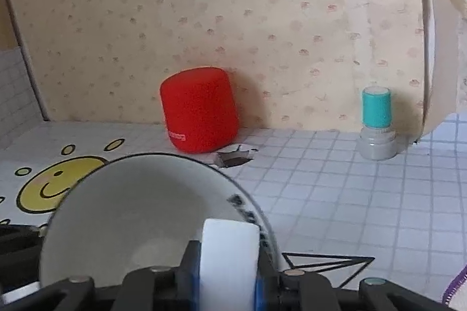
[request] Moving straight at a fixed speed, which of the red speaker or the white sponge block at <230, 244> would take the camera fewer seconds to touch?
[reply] The white sponge block.
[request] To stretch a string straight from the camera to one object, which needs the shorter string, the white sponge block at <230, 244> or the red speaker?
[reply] The white sponge block.
